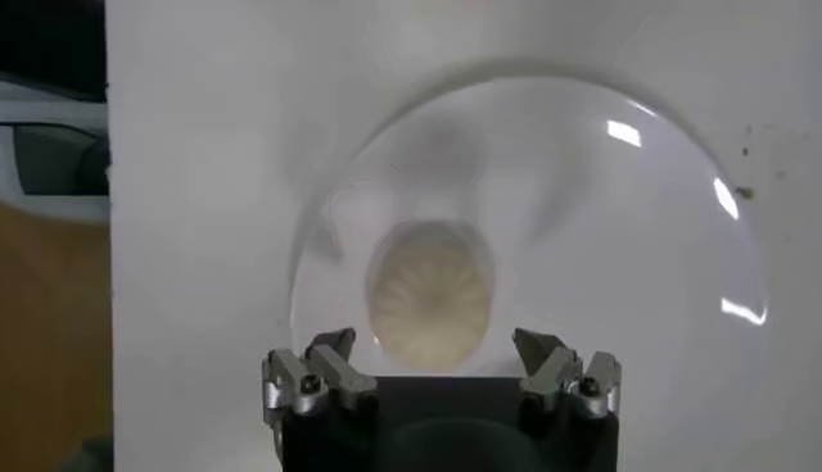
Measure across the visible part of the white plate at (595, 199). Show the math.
Actual size ≈ 30.4 cm
Edges: (341, 178), (765, 333)
Size in the image = √((765 - 341)² + (333 - 178)²) = 451 px
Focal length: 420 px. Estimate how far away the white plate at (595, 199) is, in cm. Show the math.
Distance = focal length × actual size / size in the image = 420 × 30.4 / 451 = 28.3 cm
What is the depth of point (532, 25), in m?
0.283
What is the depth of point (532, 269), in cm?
28.7
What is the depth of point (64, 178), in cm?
75.5
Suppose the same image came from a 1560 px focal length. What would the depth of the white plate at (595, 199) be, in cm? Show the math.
Distance = focal length × actual size / size in the image = 1560 × 30.4 / 451 = 105.2 cm
